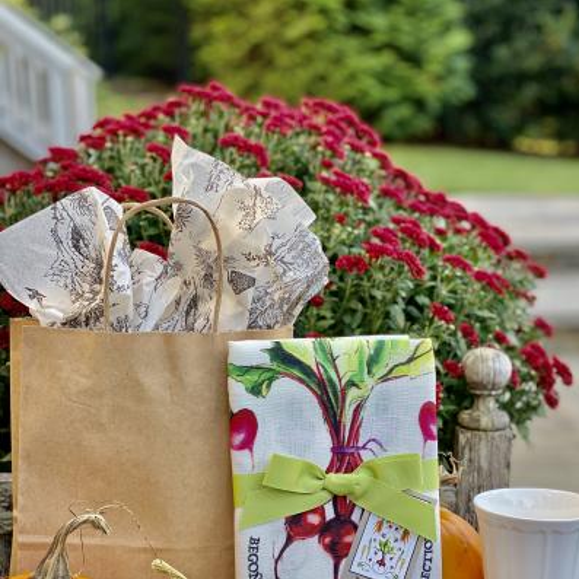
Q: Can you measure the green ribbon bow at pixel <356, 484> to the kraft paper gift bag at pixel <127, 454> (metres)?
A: 0.15
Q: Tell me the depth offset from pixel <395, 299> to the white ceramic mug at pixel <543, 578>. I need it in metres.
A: -0.38
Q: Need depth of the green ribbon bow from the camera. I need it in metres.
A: 1.28
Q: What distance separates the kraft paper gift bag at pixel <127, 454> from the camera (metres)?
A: 1.26
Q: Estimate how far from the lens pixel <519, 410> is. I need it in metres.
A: 1.78
